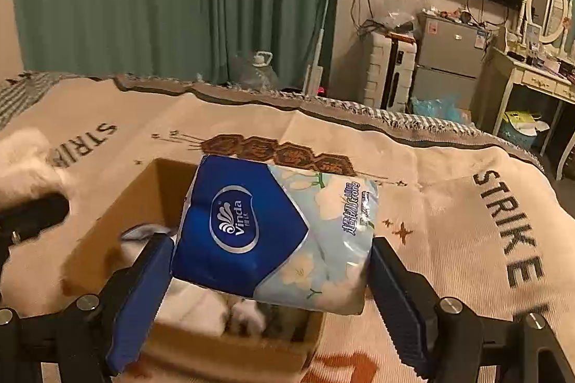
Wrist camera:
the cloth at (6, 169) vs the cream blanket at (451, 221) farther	cream blanket
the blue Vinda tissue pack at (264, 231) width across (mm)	69
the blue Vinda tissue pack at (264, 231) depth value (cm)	10.7
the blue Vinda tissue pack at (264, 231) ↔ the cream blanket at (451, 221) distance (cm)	36.4
